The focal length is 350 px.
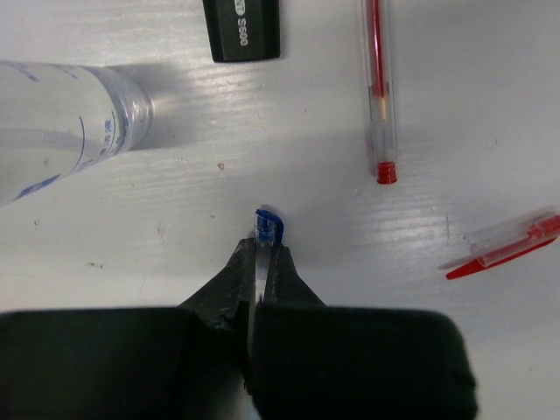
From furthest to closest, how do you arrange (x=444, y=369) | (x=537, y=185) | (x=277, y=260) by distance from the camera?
(x=537, y=185)
(x=277, y=260)
(x=444, y=369)

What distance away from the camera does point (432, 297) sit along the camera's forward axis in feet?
0.530

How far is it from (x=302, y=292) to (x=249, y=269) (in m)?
0.024

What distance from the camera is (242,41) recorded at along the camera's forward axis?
0.373 ft

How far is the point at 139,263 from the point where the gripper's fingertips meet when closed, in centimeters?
5.9

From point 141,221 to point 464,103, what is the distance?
0.140 metres

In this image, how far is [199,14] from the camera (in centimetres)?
12.0

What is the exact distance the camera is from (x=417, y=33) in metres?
0.122

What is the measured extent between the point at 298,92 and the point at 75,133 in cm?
7.7

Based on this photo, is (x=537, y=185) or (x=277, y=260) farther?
(x=537, y=185)

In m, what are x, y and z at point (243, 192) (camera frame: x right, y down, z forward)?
(-0.015, -0.008, 0.144)

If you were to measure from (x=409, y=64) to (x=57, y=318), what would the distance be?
0.133 meters

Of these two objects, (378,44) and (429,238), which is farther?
(429,238)

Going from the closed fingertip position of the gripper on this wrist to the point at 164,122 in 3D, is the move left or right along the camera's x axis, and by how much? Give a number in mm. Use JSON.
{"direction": "left", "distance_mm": 39}

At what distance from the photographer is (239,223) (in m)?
0.149

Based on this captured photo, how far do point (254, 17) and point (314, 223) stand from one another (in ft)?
0.267

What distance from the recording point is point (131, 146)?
5.21 inches

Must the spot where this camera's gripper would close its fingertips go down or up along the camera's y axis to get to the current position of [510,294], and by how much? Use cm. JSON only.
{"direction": "down", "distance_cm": 2.2}

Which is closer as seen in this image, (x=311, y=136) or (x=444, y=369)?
(x=444, y=369)

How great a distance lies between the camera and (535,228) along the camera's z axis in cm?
14.5

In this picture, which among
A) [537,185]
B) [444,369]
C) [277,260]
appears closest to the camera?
[444,369]

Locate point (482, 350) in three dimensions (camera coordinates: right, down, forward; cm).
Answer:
(10.3, 6.9, 17.2)

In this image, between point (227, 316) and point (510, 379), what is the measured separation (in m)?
0.183

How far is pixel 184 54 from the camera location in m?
0.125

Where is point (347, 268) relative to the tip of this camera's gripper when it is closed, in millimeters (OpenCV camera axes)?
(37, 8, 7)

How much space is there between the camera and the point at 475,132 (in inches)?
5.27

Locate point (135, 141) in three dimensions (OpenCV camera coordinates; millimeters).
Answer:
(-55, -27, 130)
